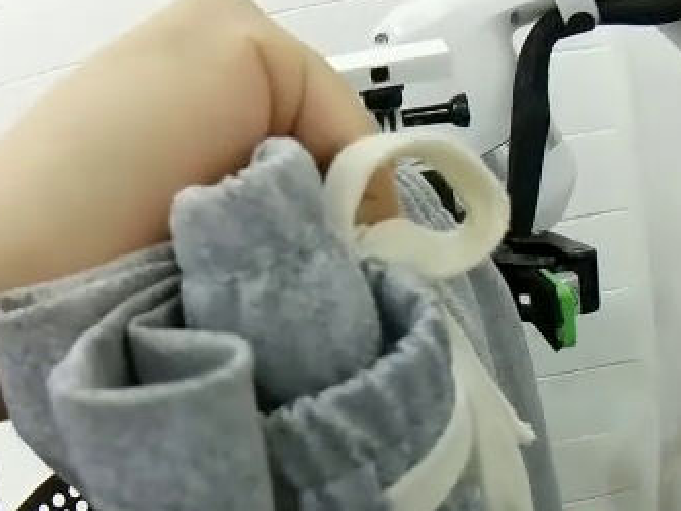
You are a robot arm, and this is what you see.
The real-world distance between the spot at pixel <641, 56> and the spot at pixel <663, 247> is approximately 0.45 metres.
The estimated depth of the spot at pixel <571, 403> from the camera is 1.72 metres.
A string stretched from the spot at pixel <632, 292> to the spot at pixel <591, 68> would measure 0.53 metres.
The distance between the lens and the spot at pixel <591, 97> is 1.57 metres.
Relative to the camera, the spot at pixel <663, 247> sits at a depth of 1.63 metres.
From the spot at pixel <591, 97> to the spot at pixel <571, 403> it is 0.73 metres.
